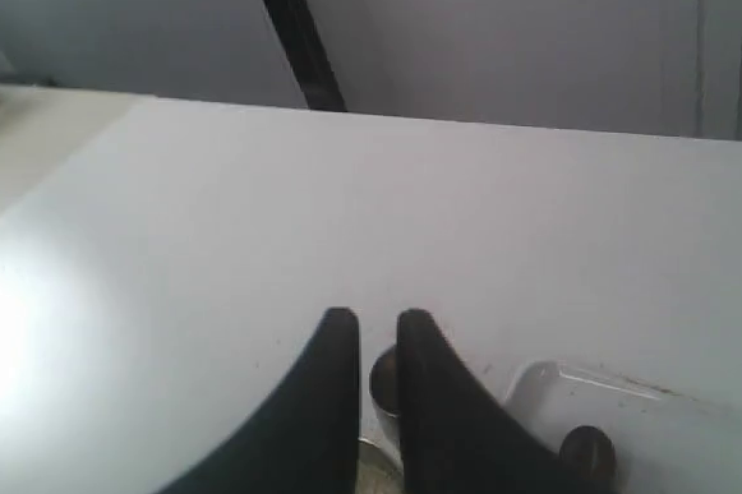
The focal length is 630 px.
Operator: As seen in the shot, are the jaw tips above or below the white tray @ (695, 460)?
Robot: Above
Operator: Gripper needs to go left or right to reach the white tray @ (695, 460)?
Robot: Right
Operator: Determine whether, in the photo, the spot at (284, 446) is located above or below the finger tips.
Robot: Below
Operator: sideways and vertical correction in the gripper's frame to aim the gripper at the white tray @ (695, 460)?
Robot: Right by 23.7 centimetres / down by 27.4 centimetres
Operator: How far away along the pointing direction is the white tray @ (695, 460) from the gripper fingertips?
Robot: 25.6 centimetres
